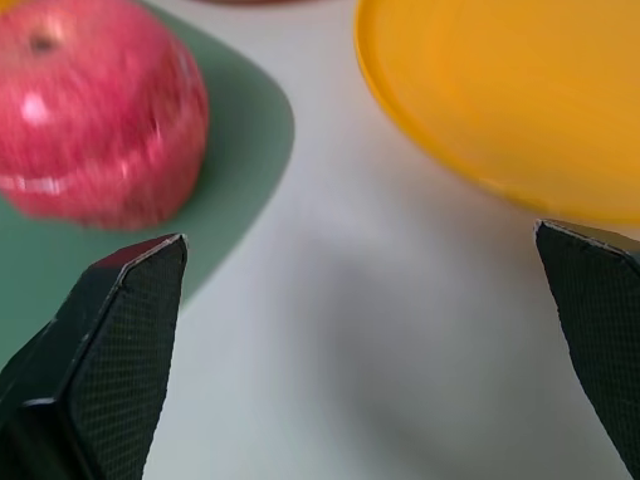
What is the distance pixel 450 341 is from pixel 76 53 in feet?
0.462

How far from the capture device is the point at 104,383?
0.064 metres

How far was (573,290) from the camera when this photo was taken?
88mm

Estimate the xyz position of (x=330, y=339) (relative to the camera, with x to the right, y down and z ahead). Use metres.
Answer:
(0.003, 0.032, 0.161)

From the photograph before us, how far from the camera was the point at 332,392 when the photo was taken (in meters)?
0.152

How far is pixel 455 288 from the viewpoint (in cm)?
16.6

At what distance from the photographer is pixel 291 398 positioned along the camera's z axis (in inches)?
5.99

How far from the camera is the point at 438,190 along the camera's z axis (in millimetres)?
186

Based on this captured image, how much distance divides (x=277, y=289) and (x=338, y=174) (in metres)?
0.053

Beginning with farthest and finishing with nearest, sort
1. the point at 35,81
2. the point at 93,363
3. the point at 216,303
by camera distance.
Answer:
the point at 216,303, the point at 35,81, the point at 93,363

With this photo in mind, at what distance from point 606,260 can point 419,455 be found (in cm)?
8.6

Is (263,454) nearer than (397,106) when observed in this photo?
Yes

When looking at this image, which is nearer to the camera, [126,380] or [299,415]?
[126,380]

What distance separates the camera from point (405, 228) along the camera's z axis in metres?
0.179

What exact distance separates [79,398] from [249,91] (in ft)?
0.600

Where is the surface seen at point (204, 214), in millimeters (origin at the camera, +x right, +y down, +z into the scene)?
(-44, -10, 189)

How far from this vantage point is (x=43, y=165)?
0.466 ft
